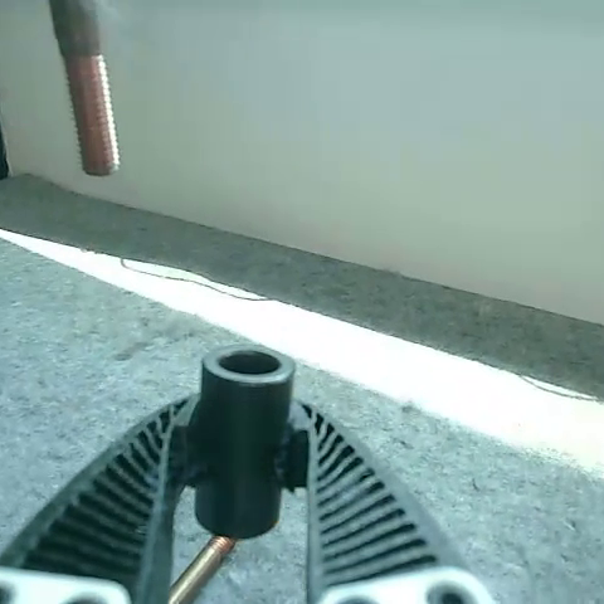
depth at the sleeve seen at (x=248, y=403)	10.9 cm.
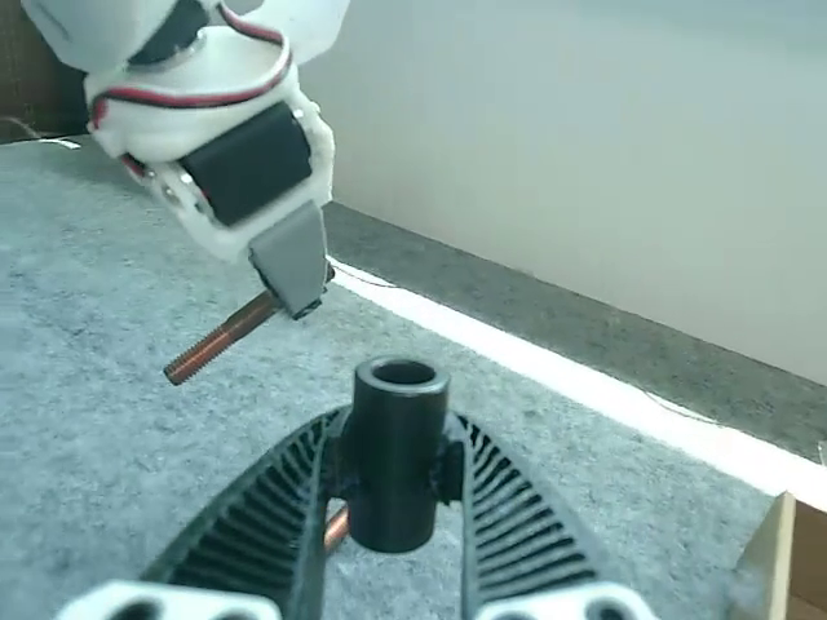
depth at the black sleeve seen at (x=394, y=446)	11.1 cm.
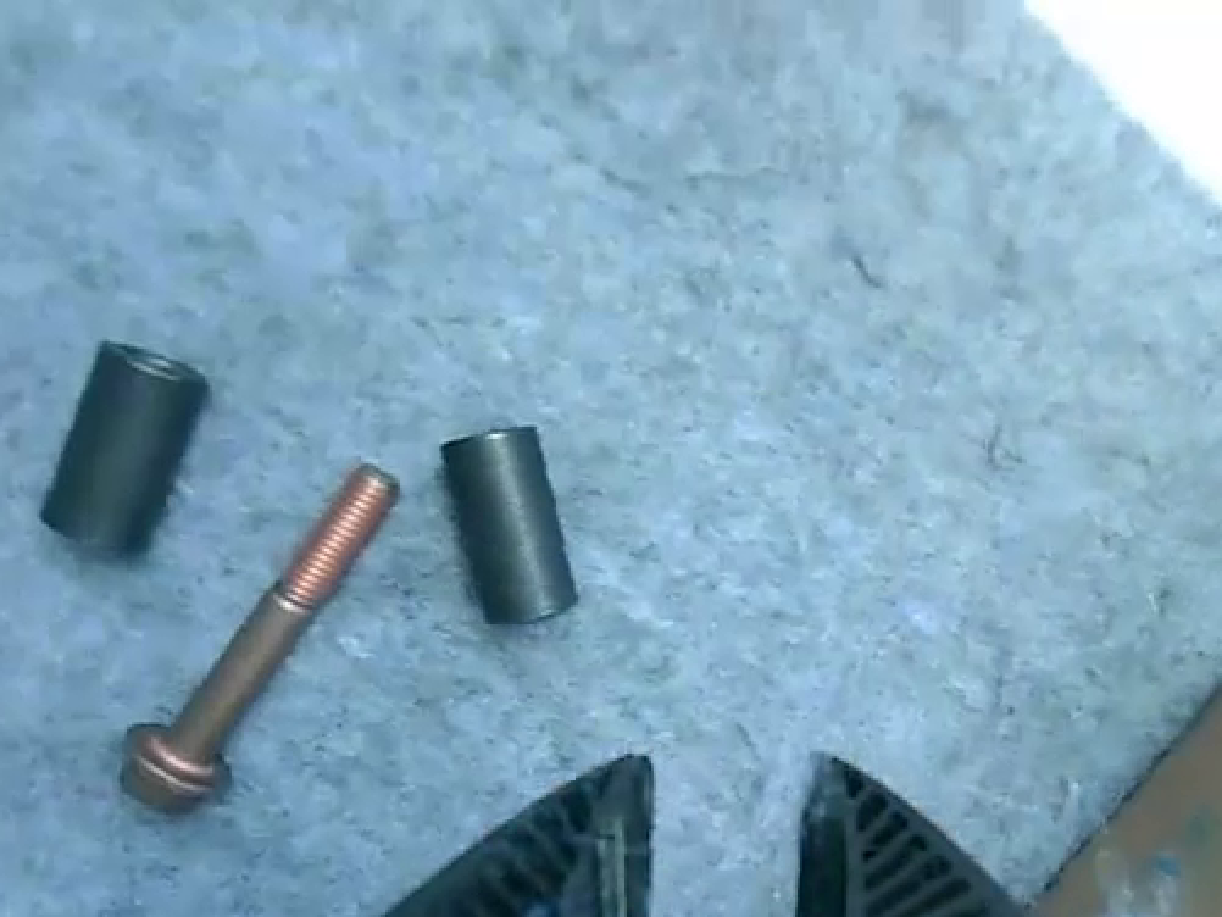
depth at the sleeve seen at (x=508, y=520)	19.7 cm.
